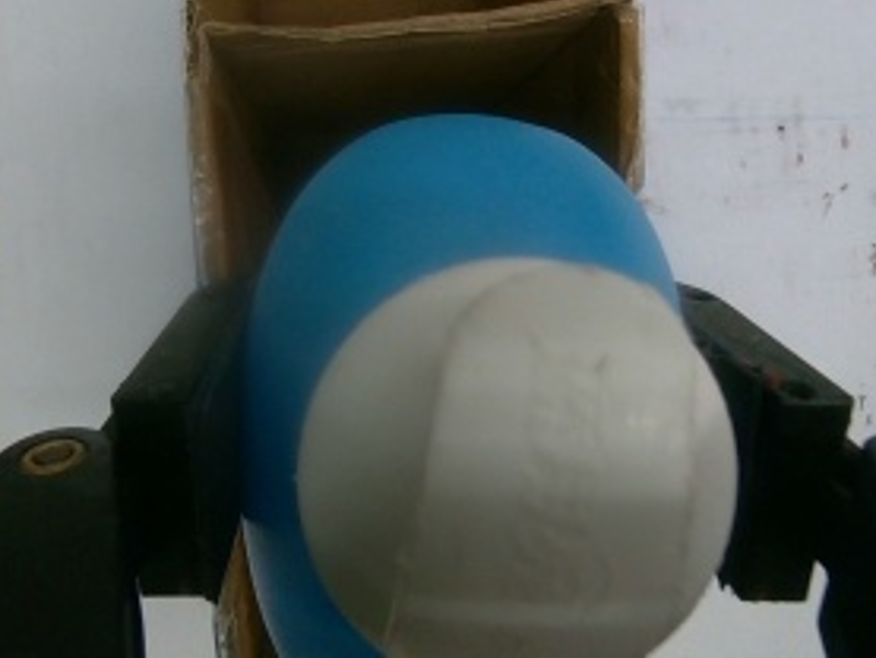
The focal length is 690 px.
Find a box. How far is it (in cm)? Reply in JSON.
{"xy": [422, 33], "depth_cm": 15.4}
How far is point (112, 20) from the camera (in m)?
0.316
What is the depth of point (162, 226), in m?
0.319
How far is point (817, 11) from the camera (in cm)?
32.3
